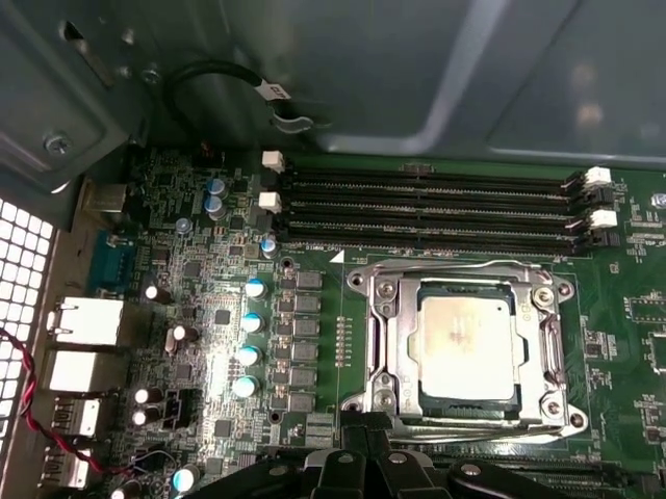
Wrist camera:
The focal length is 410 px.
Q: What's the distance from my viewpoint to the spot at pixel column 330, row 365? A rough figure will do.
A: Roughly 7 in.
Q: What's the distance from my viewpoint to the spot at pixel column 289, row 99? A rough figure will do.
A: Roughly 7 in.
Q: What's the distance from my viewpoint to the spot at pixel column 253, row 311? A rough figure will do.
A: Roughly 7 in.
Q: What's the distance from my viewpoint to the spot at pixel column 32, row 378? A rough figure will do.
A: Roughly 4 in.
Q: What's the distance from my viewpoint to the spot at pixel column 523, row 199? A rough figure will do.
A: Roughly 8 in.
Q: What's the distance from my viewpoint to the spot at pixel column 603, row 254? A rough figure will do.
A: Roughly 8 in.
